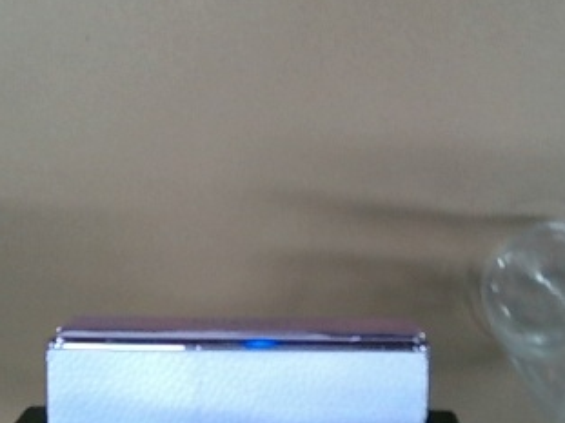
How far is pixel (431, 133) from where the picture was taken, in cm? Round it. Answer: 29 cm.
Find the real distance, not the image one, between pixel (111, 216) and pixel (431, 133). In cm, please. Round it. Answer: 14 cm.
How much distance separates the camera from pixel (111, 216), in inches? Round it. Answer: 12 in.
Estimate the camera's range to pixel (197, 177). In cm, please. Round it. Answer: 29 cm.
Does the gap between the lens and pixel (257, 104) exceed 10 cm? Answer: Yes.
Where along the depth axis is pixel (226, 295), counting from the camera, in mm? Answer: 307 mm.
